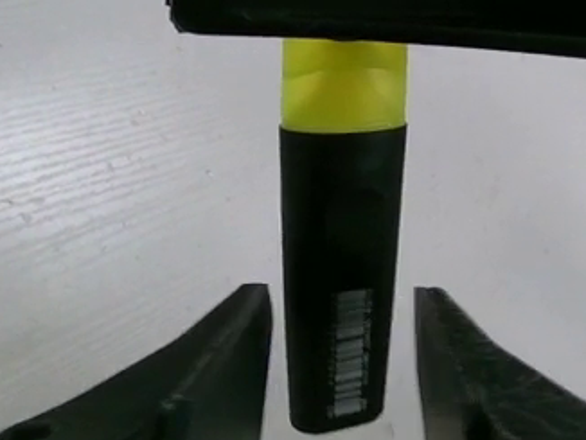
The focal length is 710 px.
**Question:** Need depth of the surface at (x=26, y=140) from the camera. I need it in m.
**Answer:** That's 0.286 metres.

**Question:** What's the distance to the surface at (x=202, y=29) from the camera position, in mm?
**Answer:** It's 124 millimetres away.

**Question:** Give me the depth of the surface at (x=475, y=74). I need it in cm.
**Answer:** I'd estimate 48.1 centimetres.

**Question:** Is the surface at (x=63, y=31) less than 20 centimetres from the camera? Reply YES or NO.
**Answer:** NO

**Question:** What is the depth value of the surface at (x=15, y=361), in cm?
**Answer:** Looks like 25.5 centimetres.

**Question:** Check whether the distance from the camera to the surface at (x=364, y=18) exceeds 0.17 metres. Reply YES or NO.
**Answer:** NO

